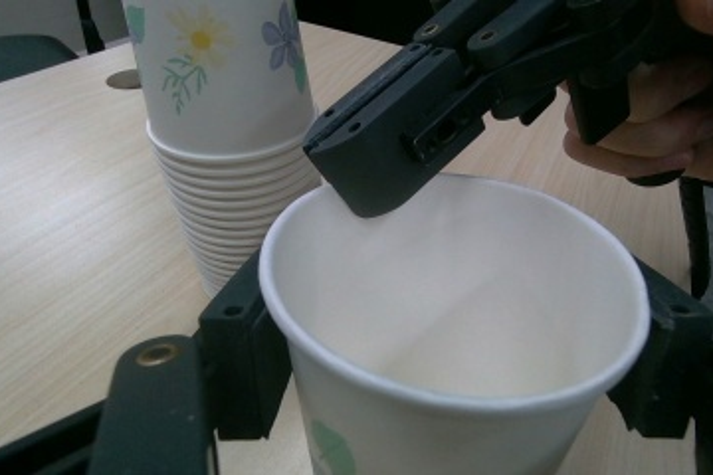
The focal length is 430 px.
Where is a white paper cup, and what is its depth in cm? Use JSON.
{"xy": [470, 297], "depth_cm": 10.1}
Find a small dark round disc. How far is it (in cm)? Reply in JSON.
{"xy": [125, 80], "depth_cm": 42.5}
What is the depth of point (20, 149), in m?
0.328
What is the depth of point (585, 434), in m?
0.197
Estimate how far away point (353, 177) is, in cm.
9.7
